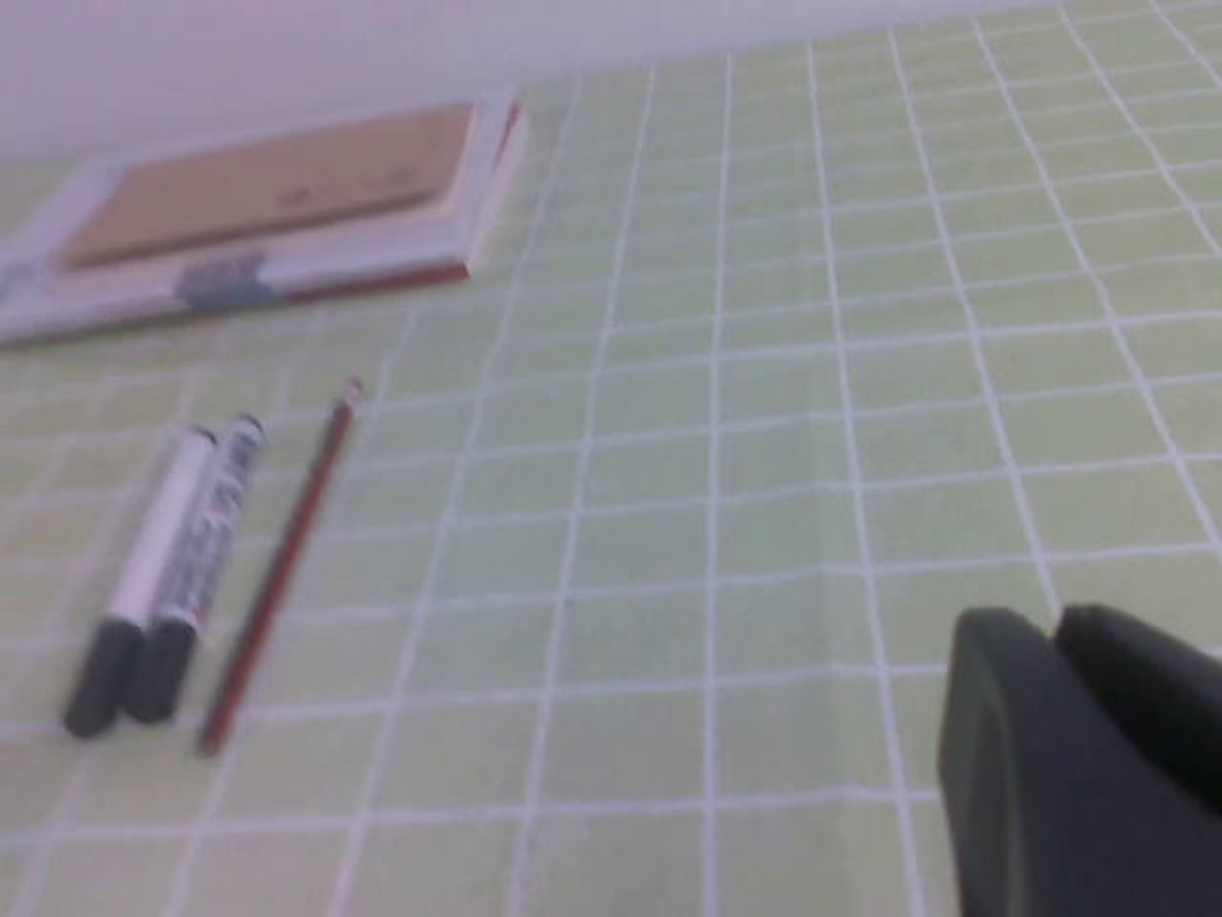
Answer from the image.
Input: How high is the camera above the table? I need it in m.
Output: 0.246
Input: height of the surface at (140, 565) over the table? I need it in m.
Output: 0.015
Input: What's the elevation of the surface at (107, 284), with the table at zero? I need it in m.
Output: 0.022
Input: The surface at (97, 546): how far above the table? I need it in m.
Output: 0.000
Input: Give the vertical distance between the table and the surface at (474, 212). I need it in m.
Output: 0.018
